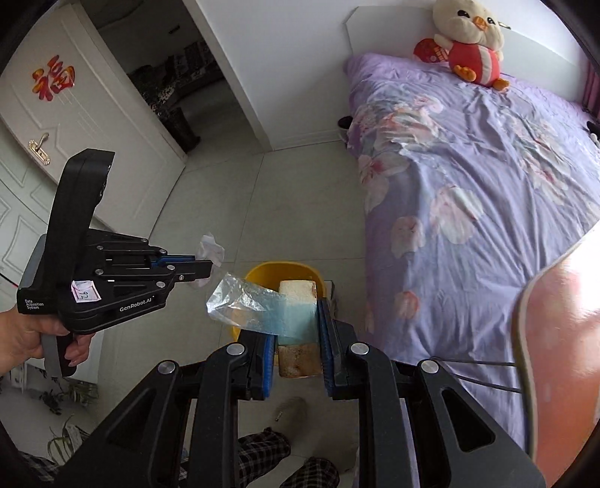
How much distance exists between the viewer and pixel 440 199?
36.1 cm

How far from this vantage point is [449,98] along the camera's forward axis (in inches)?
19.96

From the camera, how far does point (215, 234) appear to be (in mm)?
1171

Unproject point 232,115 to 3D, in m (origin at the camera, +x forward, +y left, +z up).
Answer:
(1.958, 0.673, 1.318)

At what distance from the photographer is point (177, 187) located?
1.553 m

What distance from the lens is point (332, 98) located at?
1031mm

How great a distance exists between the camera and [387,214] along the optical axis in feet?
1.361

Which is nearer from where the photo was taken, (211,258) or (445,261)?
(211,258)

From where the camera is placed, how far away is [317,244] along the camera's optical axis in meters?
0.970

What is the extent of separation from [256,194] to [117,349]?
4.260 feet

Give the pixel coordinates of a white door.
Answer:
(68, 123)

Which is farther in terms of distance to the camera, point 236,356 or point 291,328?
point 291,328

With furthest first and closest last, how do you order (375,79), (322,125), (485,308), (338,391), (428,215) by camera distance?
(322,125) > (375,79) > (428,215) > (485,308) > (338,391)

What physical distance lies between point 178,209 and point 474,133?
162.6 centimetres

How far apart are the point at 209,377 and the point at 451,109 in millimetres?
802

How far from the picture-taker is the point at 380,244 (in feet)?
1.344

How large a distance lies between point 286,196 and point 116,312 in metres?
1.099

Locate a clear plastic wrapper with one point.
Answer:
(247, 304)

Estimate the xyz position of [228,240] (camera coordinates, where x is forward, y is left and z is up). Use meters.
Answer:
(1.122, 0.356, 0.035)
